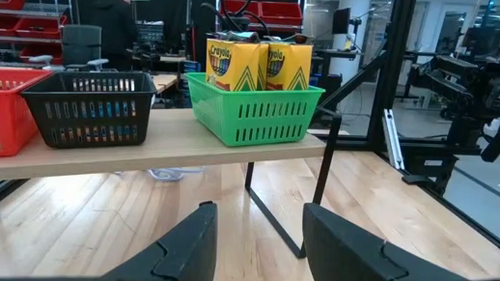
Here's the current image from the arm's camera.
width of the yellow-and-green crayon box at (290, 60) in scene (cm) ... 4.2
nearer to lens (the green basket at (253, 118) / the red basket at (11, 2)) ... green basket
